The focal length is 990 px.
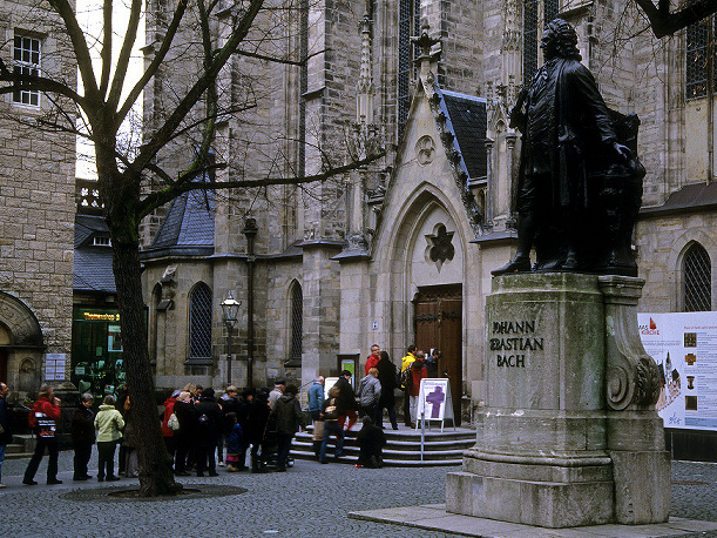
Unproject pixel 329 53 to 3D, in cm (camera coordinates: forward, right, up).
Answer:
(2744, -81, 596)

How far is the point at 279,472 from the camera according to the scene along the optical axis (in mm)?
17398

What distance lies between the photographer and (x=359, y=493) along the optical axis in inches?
524

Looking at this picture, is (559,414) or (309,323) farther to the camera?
(309,323)

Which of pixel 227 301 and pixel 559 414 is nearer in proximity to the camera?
pixel 559 414

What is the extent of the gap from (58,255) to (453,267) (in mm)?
9825

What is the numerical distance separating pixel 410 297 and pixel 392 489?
10.5 metres

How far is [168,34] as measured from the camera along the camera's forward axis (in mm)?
14296

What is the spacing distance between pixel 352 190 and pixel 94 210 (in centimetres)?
2513

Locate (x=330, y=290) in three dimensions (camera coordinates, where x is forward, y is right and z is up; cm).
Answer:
(2647, -75, -58)

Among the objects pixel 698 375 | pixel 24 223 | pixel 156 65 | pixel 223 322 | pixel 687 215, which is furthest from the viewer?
pixel 223 322

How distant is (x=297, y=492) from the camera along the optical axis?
44.9 feet

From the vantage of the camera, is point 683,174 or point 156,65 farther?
point 683,174

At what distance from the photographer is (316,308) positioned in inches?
1041

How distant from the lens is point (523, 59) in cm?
2490

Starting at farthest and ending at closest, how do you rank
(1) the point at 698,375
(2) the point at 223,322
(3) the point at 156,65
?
(2) the point at 223,322
(1) the point at 698,375
(3) the point at 156,65

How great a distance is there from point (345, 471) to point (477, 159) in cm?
891

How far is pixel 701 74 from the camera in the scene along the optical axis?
2082 centimetres

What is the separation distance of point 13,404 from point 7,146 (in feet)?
20.4

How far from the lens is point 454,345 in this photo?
22785 mm

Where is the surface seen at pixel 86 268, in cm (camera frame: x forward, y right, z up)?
(3956, -1084, 2)

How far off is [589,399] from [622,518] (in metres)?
1.12

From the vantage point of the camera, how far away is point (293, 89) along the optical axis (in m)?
31.1
